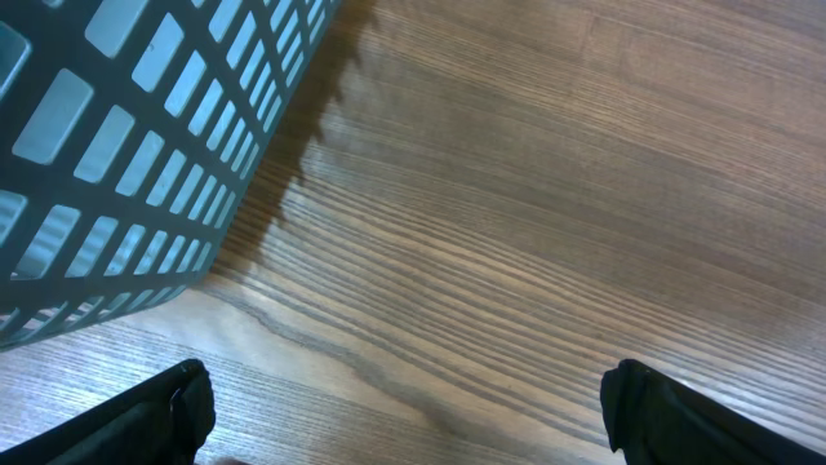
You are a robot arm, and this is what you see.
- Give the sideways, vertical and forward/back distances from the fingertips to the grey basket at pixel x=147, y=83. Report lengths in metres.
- Looks like 0.095 meters left, 0.055 meters up and 0.086 meters forward.
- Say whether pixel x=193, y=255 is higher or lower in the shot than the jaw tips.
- Pixel x=193, y=255 is higher in the shot.
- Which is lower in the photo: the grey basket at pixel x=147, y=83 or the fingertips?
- In the photo, the fingertips appear lower than the grey basket at pixel x=147, y=83.
